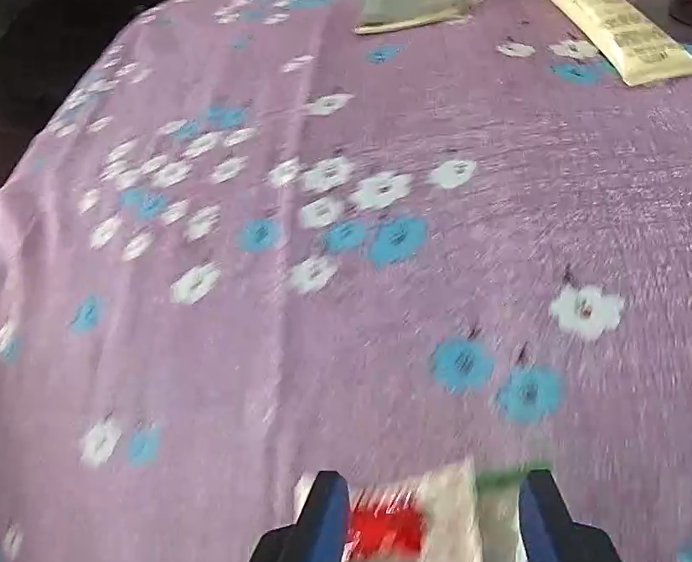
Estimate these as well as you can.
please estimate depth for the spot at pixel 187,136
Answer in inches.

Approximately 13.5 inches.

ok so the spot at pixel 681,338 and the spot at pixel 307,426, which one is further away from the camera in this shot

The spot at pixel 307,426.

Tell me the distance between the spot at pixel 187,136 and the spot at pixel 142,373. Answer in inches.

Approximately 7.1 inches.

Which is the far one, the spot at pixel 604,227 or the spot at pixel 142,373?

The spot at pixel 142,373.

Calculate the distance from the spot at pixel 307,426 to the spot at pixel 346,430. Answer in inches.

Approximately 0.6 inches.

